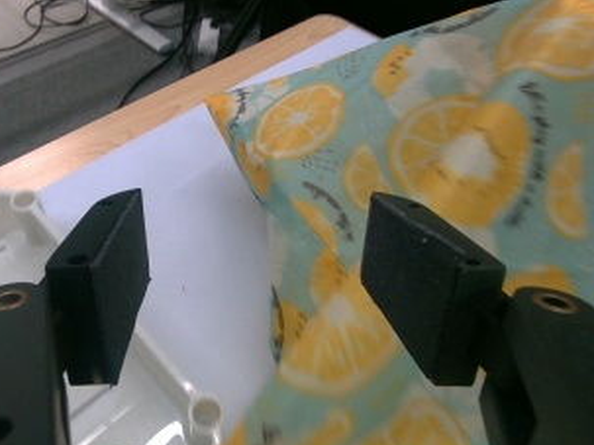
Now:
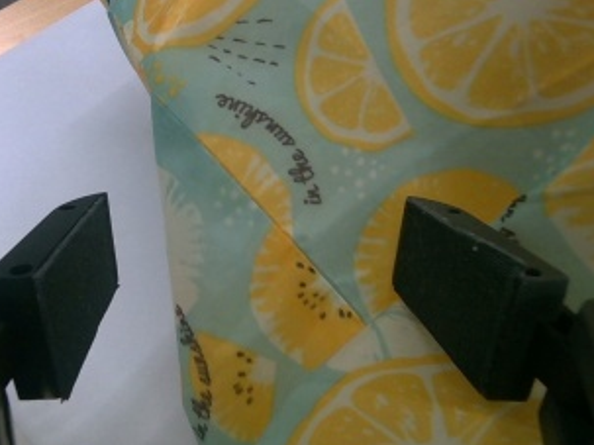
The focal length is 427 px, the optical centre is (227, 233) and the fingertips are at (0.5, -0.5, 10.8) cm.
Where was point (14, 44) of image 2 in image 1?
[126, 136]
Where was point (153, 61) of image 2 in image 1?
[273, 163]
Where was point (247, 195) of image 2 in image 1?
[312, 230]
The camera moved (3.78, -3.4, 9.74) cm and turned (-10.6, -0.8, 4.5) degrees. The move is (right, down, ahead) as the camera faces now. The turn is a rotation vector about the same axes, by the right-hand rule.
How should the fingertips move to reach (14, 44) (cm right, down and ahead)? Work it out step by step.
Match in image 1: (126, 136)
Lens distortion: small
With the camera's turn undone = (126, 136) rotated by (10.6, 0.8, -4.5) degrees = (115, 58)
Disparity in x = 115 - 14 = 101 px
Pixels from centre = 115 - 227 = -112 px
Depth = (focal length × move right - pixels from centre × move ahead) / disparity = (427 × 3.78 - (-112) × 9.74) / 101 = (1614.06 - (-1090.88)) / 101 = 2704.94 / 101 = 26.8 cm
Right of the camera ≈ -13.6 cm
Down from the camera ≈ -12.0 cm
From the fingertips = (right, down, depth) - fingertips = (-13.6, -12.0, 26.8) - (0.5, -0.5, 10.8) = (-14.1, -11.5, 16.0) cm
Would closing now pinch that exact spot? no
